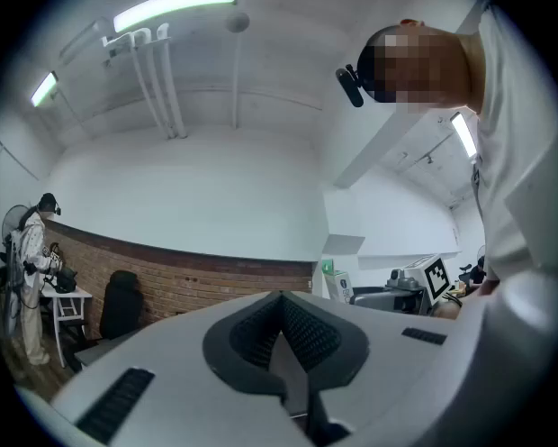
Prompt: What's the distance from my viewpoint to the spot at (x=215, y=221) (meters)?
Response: About 1.112 meters.

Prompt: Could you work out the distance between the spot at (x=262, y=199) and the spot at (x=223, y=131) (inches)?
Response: About 47.9 inches.

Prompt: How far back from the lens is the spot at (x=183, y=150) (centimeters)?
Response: About 131.6 centimeters.

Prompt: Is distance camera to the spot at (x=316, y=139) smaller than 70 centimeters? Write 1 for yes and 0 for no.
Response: 0

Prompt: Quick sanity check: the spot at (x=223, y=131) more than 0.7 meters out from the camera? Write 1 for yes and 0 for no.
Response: 1

